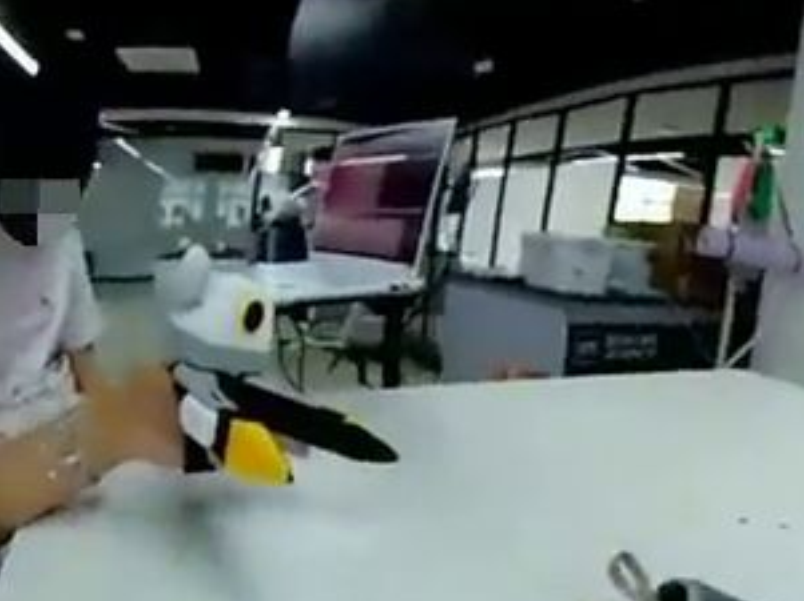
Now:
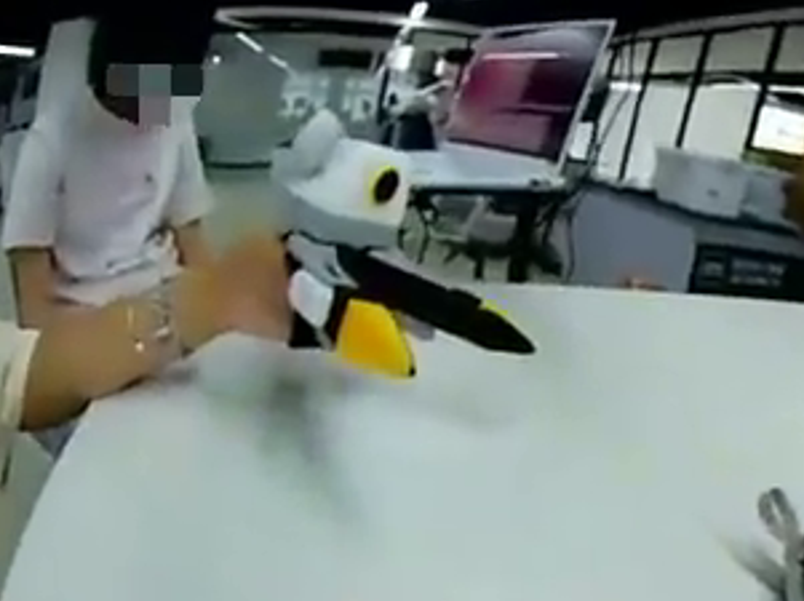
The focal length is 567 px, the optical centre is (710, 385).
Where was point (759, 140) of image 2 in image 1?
[622, 212]
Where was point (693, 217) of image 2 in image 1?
[562, 299]
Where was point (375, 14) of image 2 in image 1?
[244, 115]
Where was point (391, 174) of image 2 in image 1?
[256, 305]
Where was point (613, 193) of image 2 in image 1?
[484, 283]
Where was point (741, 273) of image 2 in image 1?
[615, 348]
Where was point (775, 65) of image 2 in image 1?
[631, 135]
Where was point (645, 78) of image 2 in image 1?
[506, 162]
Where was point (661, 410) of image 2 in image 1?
[524, 494]
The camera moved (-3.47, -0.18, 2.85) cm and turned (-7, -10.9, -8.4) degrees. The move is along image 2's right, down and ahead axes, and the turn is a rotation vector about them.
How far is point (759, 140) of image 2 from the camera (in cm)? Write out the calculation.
In image 1: (622, 212)
Lens distortion: too large to triangulate
Depth ≈ 442.4 cm
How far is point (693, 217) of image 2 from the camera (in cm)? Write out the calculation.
In image 1: (562, 299)
Lens distortion: small
With the camera's turn undone = (562, 299) rotated by (7, 10.9, 8.4) degrees = (689, 217)
Parallax in x = 689 − 693 = -4 px, too small to triangulate
Depth ≈ 228.4 cm
